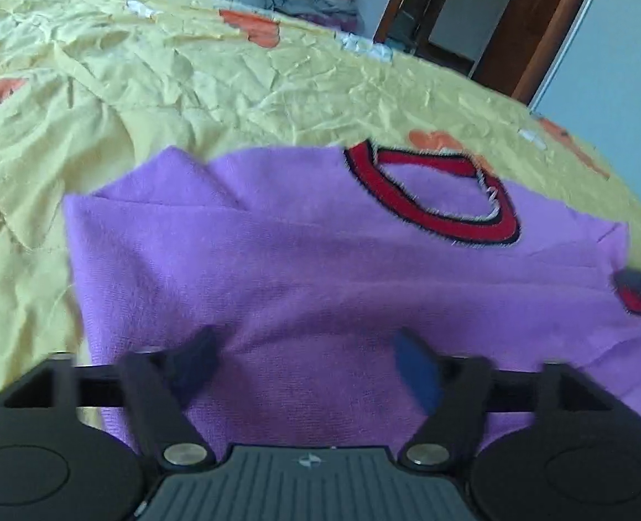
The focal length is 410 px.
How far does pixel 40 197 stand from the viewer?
0.597ft

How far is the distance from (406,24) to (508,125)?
12.494ft

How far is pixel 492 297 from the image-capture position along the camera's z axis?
9.06 inches

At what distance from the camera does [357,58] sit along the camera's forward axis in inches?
20.74

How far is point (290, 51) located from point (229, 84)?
6.37 inches

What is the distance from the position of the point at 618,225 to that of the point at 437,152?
0.747ft

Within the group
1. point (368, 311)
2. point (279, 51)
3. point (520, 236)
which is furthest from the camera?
point (279, 51)

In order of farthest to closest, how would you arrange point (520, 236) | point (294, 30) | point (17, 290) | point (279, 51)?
1. point (294, 30)
2. point (279, 51)
3. point (520, 236)
4. point (17, 290)

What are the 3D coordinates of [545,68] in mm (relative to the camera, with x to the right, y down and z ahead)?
(847, -700, 1249)

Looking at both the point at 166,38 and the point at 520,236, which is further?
the point at 166,38

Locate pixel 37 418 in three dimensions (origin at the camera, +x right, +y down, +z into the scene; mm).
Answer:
(-53, 31, 60)

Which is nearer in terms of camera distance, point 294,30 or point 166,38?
point 166,38

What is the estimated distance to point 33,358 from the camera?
5.20 inches

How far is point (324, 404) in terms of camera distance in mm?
160

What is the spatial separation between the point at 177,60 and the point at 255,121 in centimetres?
12.0

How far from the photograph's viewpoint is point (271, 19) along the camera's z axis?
553 millimetres

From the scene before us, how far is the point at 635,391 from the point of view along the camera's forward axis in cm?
23.2

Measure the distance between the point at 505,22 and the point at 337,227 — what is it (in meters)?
2.786

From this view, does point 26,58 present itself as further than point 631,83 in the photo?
No

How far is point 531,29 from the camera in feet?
6.042

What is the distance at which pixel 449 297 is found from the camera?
22.0 centimetres

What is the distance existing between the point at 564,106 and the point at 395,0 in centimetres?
138.0

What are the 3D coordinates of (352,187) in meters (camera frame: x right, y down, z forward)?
(0.022, -0.050, 0.277)
